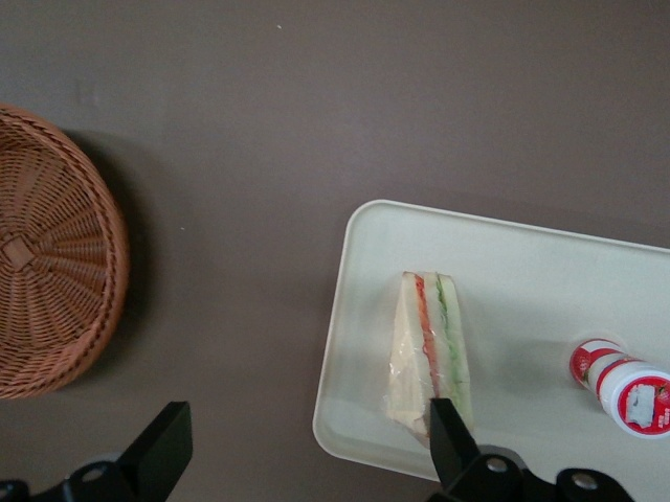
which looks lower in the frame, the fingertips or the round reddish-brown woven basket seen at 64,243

the fingertips

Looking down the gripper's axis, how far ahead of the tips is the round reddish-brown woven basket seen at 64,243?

272 millimetres

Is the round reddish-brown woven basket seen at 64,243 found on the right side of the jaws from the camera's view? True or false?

false

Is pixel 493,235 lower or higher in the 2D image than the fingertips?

higher

